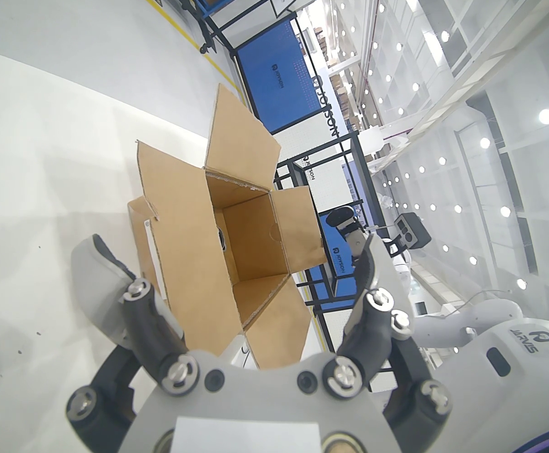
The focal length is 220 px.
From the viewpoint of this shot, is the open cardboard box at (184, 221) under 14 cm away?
no

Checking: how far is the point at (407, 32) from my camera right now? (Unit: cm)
410 cm from the camera.

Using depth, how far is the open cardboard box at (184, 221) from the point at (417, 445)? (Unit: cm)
I get 22 cm.

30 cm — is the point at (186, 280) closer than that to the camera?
yes

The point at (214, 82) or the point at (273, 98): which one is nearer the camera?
Closer: the point at (214, 82)

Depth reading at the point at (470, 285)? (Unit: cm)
It's 486 cm away.

